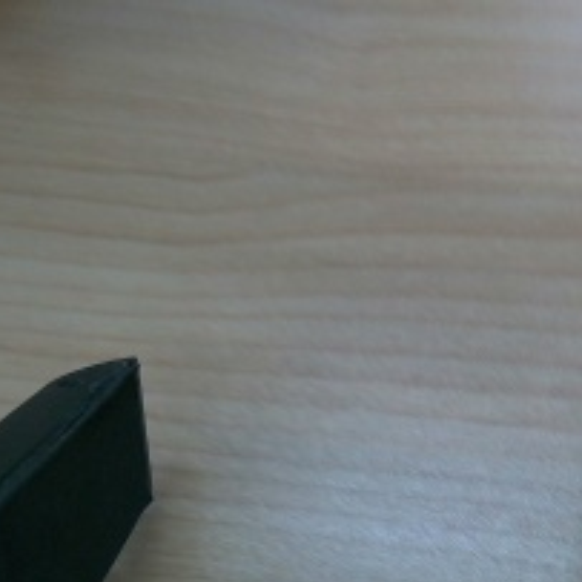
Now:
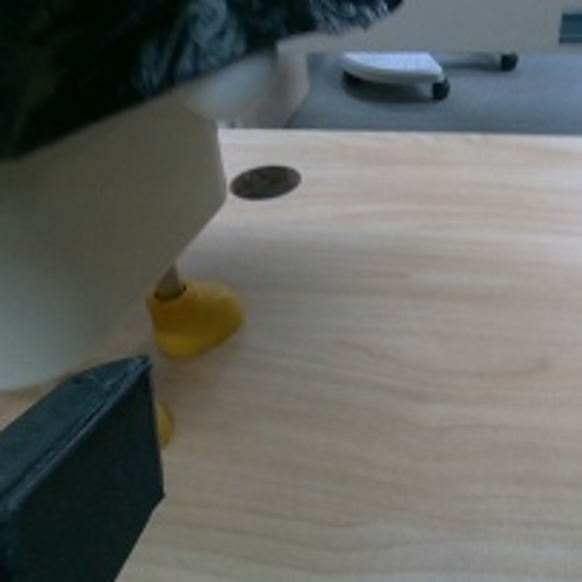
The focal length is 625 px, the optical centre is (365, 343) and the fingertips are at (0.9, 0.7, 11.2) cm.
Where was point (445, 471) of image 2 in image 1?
[373, 102]
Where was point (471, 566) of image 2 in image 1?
[409, 227]
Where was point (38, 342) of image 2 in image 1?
out of view
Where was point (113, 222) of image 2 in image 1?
out of view
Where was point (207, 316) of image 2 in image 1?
out of view
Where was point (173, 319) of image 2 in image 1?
out of view
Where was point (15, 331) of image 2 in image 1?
out of view
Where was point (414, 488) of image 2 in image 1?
[323, 126]
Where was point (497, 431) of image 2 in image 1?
[454, 49]
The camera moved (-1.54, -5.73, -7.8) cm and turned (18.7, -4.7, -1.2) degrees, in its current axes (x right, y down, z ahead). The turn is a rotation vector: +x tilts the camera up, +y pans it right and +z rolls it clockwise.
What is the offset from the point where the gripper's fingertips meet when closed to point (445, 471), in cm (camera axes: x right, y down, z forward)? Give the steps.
Same point in image 1: (373, 102)
Lens distortion: small
Without the rotation = (373, 102) rotated by (-18.7, 4.7, 1.2) degrees = (425, 317)
Disparity in y = 317 - 471 = -154 px
Pixels from centre = 317 - 343 = -26 px
Depth = (focal length * move down - pixels from centre * move ahead) / disparity = (625 * (-5.73) - (-26) * (-7.8)) / (-154) = (-3581.25 - 202.8) / (-154) = -3784.05 / (-154) = 24.6 cm
Right of the camera = (x - centre x) * depth / focal length = (445 - 365) * 24.6 / 625 = 3.1 cm
Down from the camera = (y - centre y) * depth / focal length = (471 - 343) * 24.6 / 625 = 5.0 cm
From the fingertips = (right, down, depth) - fingertips = (3.1, 5.0, 24.6) - (0.9, 0.7, 11.2) = (2.2, 4.3, 13.4) cm
Is that point where the fingertips would close? no
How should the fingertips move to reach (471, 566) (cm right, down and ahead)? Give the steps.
Same point in image 1: (409, 227)
Lens distortion: small
Without the rotation = (409, 227) rotated by (-18.7, 4.7, 1.2) degrees = (461, 434)
Disparity in y = 434 - 566 = -132 px
Pixels from centre = 434 - 343 = 91 px
Depth = (focal length * move down - pixels from centre * move ahead) / disparity = (625 * (-5.73) - 91 * (-7.8)) / (-132) = (-3581.25 - (-709.8)) / (-132) = -2871.45 / (-132) = 21.8 cm
Right of the camera = (x - centre x) * depth / focal length = (471 - 365) * 21.8 / 625 = 3.7 cm
Down from the camera = (y - centre y) * depth / focal length = (566 - 343) * 21.8 / 625 = 7.8 cm
From the fingertips = (right, down, depth) - fingertips = (3.7, 7.8, 21.8) - (0.9, 0.7, 11.2) = (2.8, 7.1, 10.6) cm
Is that point where the fingertips would close? no
